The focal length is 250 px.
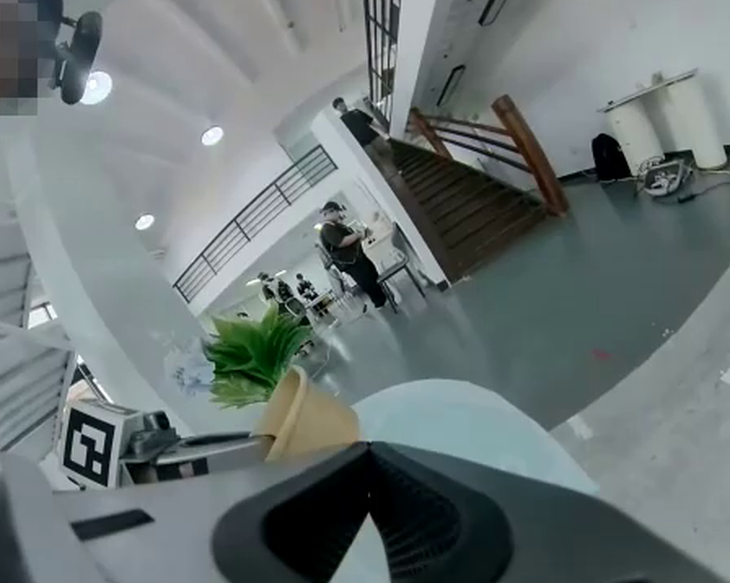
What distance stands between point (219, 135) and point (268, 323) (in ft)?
21.74

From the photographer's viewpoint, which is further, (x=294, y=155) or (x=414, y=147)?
(x=294, y=155)

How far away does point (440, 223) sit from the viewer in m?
2.88

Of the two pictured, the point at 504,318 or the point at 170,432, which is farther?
the point at 504,318

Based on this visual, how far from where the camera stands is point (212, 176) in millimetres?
5616

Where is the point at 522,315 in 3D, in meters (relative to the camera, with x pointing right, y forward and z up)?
(0.885, 1.242, -0.117)

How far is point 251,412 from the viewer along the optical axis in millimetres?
609

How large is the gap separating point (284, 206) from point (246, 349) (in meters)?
6.35

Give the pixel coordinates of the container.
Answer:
(308, 419)

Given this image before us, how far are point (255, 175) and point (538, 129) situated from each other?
6021mm

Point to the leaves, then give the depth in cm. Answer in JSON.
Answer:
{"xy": [259, 346], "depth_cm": 28.8}

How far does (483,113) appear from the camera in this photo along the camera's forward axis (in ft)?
12.50

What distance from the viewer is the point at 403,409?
1.530 ft

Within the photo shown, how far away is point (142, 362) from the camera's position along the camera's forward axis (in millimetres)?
422

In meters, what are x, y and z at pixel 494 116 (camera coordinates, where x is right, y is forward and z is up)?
(2.225, 3.624, 3.130)

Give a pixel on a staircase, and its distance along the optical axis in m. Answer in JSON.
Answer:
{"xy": [471, 207], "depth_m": 2.772}

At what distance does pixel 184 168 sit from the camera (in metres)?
5.43

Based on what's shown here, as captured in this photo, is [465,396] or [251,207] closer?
[465,396]

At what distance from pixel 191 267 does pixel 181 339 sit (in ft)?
22.71

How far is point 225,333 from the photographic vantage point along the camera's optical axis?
0.27 metres
